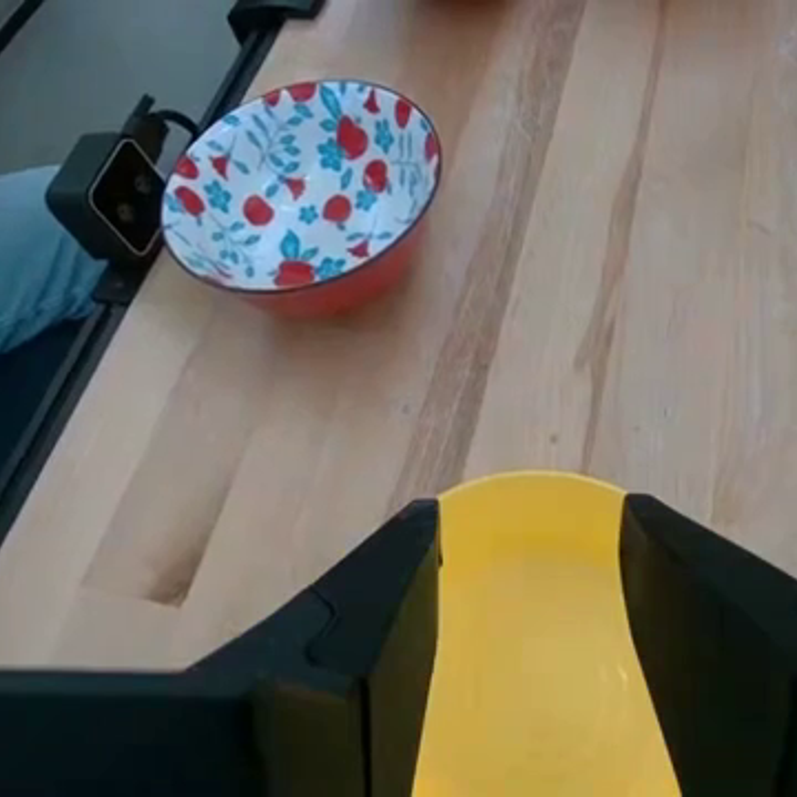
**How far are the gripper fingertips from the plain yellow bowl at 543,727 in centimeters? Round it. Digits only.**
15

**In the gripper frame, what's the up/down move from the current aim to the red bowl at 302,187 in centimeters? Round it.**
3 up

**For alignment with the red bowl at 302,187, what lateral step should the arm take in centimeters? Round it.**
8 left

